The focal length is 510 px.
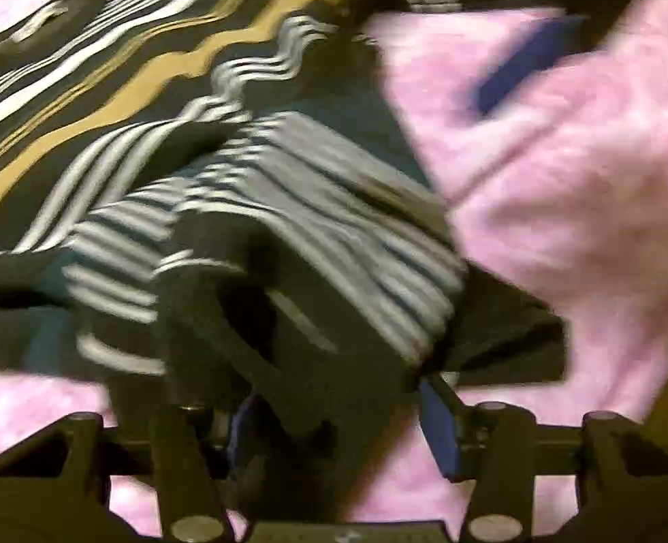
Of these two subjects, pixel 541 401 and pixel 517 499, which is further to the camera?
pixel 541 401

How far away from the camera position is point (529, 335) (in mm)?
227

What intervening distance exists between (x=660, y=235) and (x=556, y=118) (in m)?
0.109

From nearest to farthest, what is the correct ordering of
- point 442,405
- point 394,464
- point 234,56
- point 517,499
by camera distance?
point 517,499 < point 442,405 < point 394,464 < point 234,56

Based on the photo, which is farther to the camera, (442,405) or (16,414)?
(16,414)

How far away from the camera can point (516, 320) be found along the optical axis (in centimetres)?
22.8

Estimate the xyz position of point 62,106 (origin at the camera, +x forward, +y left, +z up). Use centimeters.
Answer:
(31.6, 19.6, 11.8)

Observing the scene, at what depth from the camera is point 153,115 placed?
30.7 centimetres

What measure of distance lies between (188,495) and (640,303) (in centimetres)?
26.8

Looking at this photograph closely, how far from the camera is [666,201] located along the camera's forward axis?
0.955 ft

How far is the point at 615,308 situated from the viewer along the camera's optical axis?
9.87 inches

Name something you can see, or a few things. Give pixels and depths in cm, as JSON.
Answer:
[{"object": "pink blanket", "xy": [595, 152], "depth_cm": 30.8}]

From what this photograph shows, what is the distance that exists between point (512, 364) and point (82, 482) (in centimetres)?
19.9

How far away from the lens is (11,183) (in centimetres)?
27.1

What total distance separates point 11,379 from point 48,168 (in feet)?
0.419

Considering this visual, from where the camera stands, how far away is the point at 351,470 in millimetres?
194

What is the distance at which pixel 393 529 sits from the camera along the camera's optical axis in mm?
64

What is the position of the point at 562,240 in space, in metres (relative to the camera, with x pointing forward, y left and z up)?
(0.271, -0.130, 0.018)
